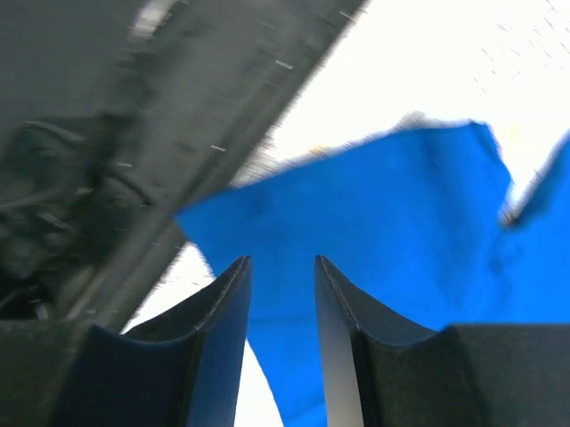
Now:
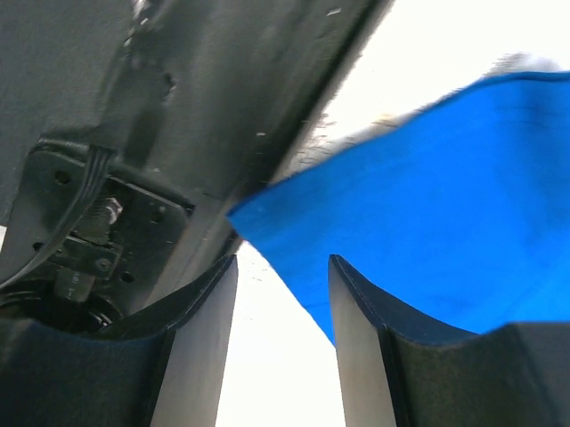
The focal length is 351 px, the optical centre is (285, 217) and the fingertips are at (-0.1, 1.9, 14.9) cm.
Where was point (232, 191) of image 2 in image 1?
[186, 193]
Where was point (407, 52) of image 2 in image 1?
[337, 99]
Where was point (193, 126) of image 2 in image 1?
[162, 133]
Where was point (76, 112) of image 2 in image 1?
[69, 103]
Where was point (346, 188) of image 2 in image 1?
[286, 204]
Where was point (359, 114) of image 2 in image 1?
[298, 142]
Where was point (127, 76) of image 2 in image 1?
[116, 83]
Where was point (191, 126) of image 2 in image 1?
[161, 133]
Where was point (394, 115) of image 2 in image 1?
[326, 147]
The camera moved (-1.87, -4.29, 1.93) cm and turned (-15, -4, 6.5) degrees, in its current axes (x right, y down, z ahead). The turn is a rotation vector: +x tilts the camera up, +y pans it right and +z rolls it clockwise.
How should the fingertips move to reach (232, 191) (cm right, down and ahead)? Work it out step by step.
Match in image 1: (186, 193)
Lens distortion: small
Corrected for the turn = (186, 193) rotated by (15, 4, -6.5) degrees = (200, 109)
Disparity in y = 109 - 191 = -82 px
Pixels from centre = 109 - 217 = -108 px
Depth = (focal length * move down - pixels from centre * move ahead) / disparity = (351 * (-4.29) - (-108) * 1.93) / (-82) = (-1505.79 - (-208.44)) / (-82) = -1297.35 / (-82) = 15.8 cm
Right of the camera = (x - centre x) * depth / focal length = (232 - 285) * 15.8 / 351 = -2.4 cm
Down from the camera = (y - centre y) * depth / focal length = (191 - 217) * 15.8 / 351 = -1.2 cm
From the fingertips = (right, down, depth) - fingertips = (-2.4, -1.2, 15.8) - (-0.1, 1.9, 14.9) = (-2.3, -3.1, 0.9) cm
Is that point where the fingertips would close? no
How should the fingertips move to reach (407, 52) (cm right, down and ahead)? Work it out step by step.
Match in image 1: (337, 99)
Lens distortion: small
Corrected for the turn = (337, 99) rotated by (15, 4, -6.5) degrees = (350, -26)
Disparity in y = -26 - 52 = -78 px
Pixels from centre = -26 - 217 = -243 px
Depth = (focal length * move down - pixels from centre * move ahead) / disparity = (351 * (-4.29) - (-243) * 1.93) / (-78) = (-1505.79 - (-468.99)) / (-78) = -1036.8 / (-78) = 13.3 cm
Right of the camera = (x - centre x) * depth / focal length = (407 - 285) * 13.3 / 351 = 4.6 cm
Down from the camera = (y - centre y) * depth / focal length = (52 - 217) * 13.3 / 351 = -6.3 cm
From the fingertips = (right, down, depth) - fingertips = (4.6, -6.3, 13.3) - (-0.1, 1.9, 14.9) = (4.7, -8.2, -1.6) cm
Is that point where the fingertips would close? no
